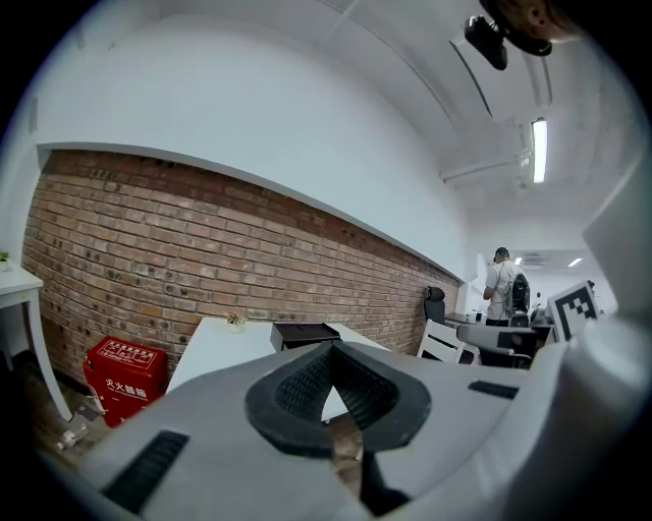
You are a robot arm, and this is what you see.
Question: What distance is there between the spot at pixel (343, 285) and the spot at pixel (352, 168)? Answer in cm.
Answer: about 76.6 cm

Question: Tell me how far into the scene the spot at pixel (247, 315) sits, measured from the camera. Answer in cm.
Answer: about 69.5 cm

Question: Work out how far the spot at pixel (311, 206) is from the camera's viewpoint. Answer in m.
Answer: about 0.832 m

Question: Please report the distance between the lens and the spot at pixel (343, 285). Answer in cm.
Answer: about 100.8 cm

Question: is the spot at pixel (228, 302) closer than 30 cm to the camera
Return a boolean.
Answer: false

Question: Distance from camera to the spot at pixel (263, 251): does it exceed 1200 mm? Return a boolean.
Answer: false

